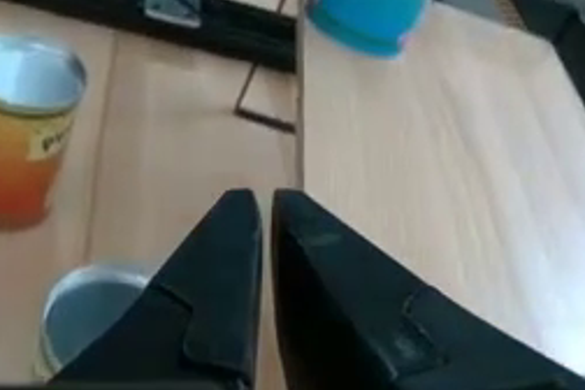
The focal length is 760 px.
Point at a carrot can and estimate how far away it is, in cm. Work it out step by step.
Pixel: (22, 70)
Edges: (0, 226), (31, 38)
Size in the image = √((31 − 0)² + (226 − 38)²) = 191 px
Physical size ≈ 11.1 cm
Depth = focal length × physical size / size in the image = 760 × 11.1 / 191 = 44.2 cm
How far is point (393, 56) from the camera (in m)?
0.458
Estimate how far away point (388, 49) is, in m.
0.454
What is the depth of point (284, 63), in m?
0.685
